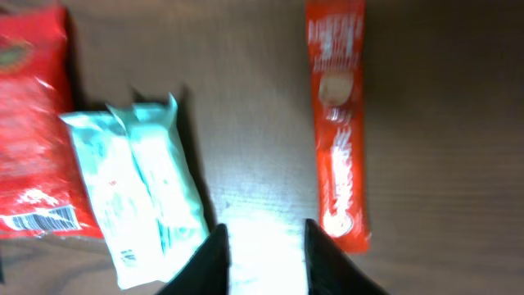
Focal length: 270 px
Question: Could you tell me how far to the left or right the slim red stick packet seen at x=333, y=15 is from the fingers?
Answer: Right by 1.7 inches.

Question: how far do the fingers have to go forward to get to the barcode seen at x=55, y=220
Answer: 2.7 inches.

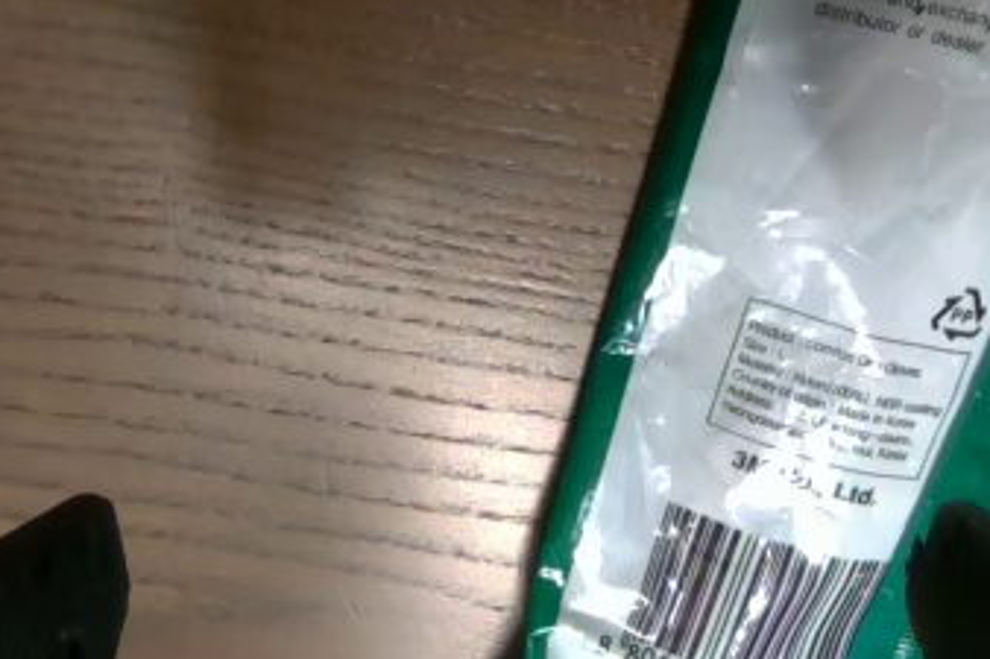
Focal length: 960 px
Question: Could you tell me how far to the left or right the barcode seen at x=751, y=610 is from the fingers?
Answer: Right by 1.6 inches.

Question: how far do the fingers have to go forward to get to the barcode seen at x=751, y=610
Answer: 1.7 inches.

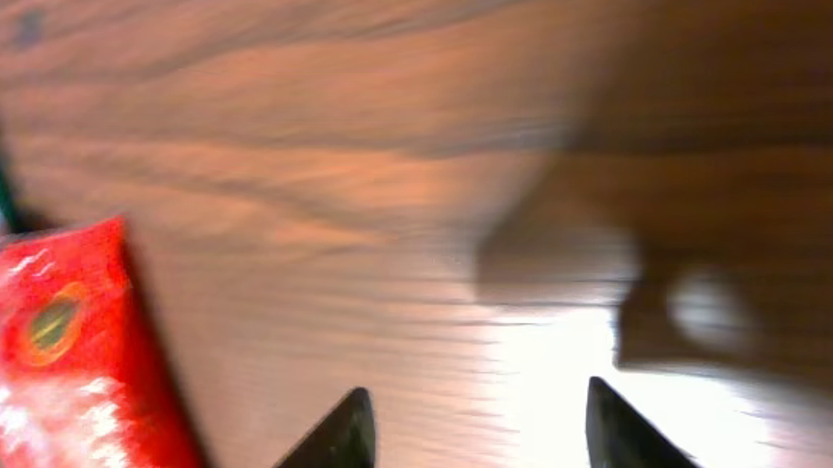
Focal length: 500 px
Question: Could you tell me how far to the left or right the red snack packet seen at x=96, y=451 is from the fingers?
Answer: Left by 5.6 inches.

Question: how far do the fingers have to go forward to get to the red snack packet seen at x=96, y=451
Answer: 2.5 inches.

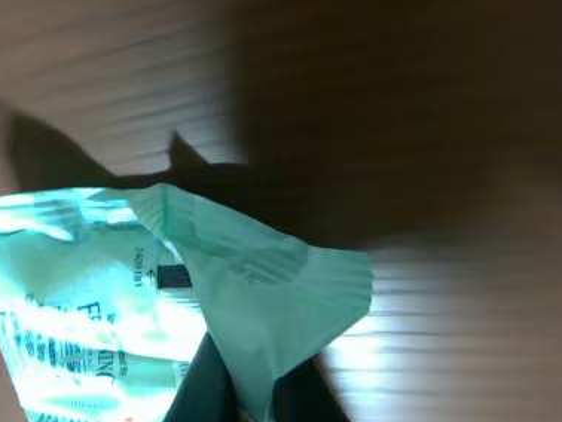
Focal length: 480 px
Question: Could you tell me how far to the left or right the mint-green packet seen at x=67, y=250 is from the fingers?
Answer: Left by 1.5 inches.

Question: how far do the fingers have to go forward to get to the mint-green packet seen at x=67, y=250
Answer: 0.6 inches.

